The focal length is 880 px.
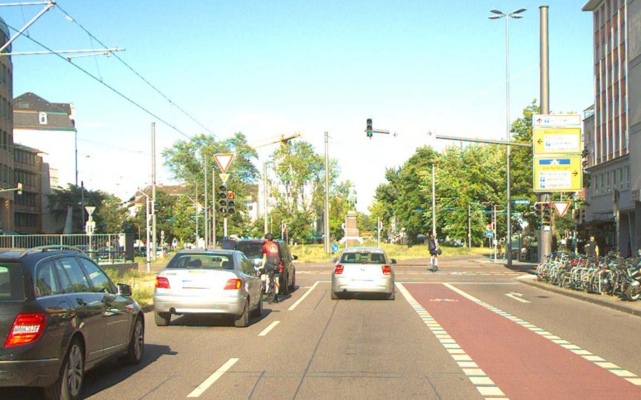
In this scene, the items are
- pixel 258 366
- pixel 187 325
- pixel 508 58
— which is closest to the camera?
pixel 258 366

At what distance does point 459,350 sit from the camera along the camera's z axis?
41.7 feet

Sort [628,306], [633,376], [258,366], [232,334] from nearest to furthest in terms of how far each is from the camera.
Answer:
[633,376], [258,366], [232,334], [628,306]

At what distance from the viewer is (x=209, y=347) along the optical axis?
1322 centimetres

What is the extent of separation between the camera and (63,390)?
27.5ft

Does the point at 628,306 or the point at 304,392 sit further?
the point at 628,306

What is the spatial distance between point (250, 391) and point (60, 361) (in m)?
2.11

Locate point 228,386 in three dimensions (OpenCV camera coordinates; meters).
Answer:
(-1.00, 1.94, 9.65)

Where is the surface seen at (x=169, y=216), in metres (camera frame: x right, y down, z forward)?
(-13.39, 1.39, 80.15)

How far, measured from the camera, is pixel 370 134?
4013 cm

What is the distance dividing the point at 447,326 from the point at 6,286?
1034 centimetres

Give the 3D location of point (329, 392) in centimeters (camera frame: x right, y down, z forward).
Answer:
(9, 192, 919)

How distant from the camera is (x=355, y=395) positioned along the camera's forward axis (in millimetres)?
8917

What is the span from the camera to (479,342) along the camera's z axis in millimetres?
13804

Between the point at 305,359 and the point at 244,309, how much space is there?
4363mm

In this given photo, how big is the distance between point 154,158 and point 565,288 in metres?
51.0

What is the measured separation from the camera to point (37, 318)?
7.94 m

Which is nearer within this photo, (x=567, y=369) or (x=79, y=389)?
(x=79, y=389)

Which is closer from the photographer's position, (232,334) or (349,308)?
(232,334)

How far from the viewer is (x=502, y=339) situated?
1428 cm

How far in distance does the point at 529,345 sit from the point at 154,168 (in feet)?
209

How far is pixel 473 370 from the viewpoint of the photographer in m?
10.7

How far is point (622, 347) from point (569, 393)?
15.5 feet
